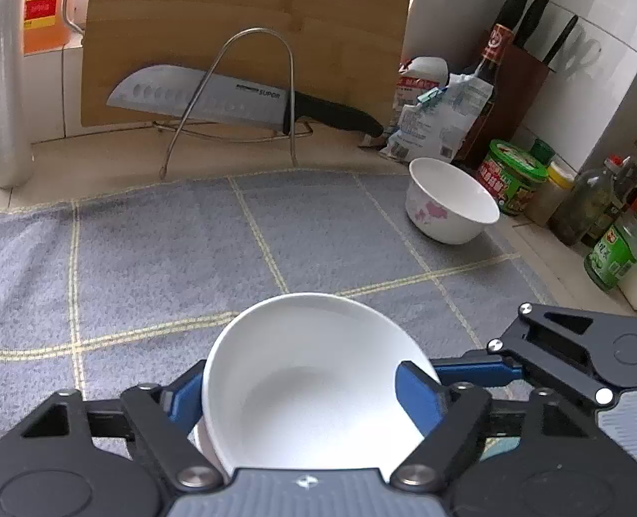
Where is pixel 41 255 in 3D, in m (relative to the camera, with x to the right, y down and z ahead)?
(-0.207, -0.005, 0.223)

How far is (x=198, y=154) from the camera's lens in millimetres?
370

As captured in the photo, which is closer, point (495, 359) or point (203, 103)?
point (495, 359)

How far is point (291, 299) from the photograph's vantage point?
0.160 meters

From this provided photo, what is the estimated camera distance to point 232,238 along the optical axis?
0.299 meters

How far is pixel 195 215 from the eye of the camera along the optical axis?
0.305 metres

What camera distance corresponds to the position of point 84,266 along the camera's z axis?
233mm

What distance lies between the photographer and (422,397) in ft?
0.366

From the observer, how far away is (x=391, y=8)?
36.8 centimetres

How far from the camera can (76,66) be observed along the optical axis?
0.942 ft

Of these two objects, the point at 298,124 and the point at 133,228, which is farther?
the point at 298,124

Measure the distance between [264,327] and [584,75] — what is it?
0.641m

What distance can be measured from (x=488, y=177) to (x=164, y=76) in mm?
447

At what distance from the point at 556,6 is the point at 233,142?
0.591 meters

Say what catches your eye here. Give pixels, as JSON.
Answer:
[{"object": "flowered bowl", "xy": [450, 199]}]

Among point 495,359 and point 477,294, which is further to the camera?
point 477,294

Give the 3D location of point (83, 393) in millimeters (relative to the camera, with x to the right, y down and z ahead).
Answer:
(-135, 76, 173)

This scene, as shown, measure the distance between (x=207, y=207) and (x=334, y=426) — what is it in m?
0.225
